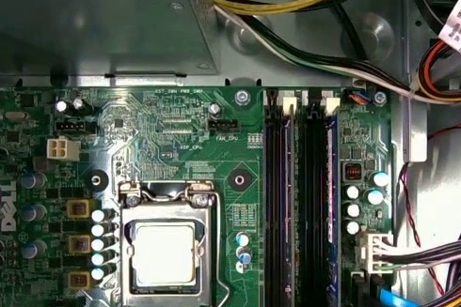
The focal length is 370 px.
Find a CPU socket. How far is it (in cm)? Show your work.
Pixel: (167, 245)
Opposite edges: (120, 246), (214, 246)
Span in pixels = 214 - 120 = 94 px
True span ≈ 4.7 cm
Depth = focal length · true span / span in pixels = 370 · 4.7 / 94 = 18.5 cm
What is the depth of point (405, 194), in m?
0.203
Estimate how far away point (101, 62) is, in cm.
18.5
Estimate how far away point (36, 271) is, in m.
0.194
